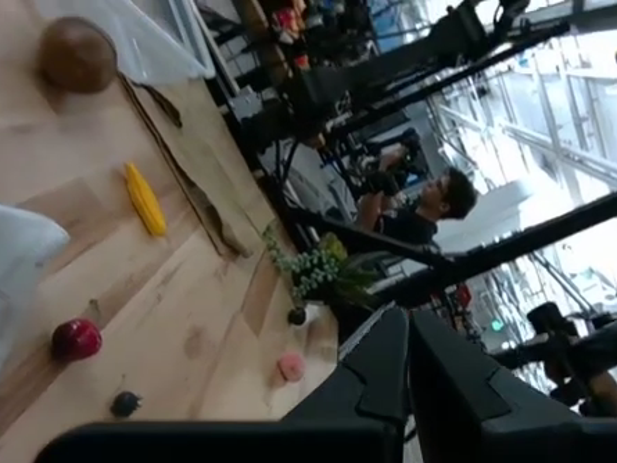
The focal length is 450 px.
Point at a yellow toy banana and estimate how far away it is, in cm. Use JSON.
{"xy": [140, 191], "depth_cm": 37.3}
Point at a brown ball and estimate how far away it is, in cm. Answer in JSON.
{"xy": [75, 53], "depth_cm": 32.6}
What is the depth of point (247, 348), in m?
0.459
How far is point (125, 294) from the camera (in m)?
0.319
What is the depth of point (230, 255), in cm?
51.3
